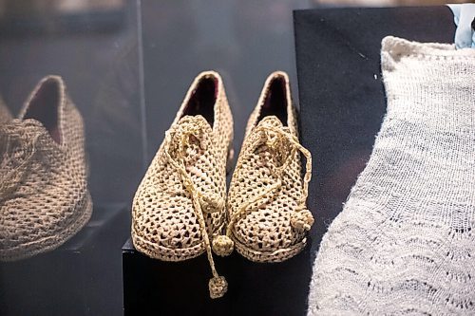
What gripper opening do I need for the woven straw shoe at column 187, row 181 in cm? Answer in a sentence.
Answer: The woven straw shoe at column 187, row 181 measures 7.1 cm across.
What's the distance to the woven straw shoe at column 187, row 181 from the camera position in cm? Answer in a sentence.
Answer: The distance from the camera to the woven straw shoe at column 187, row 181 is 88.3 cm.
The shoe lace at column 195, row 194 to the woven straw shoe at column 187, row 181, how far in cm? Answer in a sentence.
Answer: Taking depth into account, the shoe lace at column 195, row 194 and the woven straw shoe at column 187, row 181 are 1.8 cm apart.
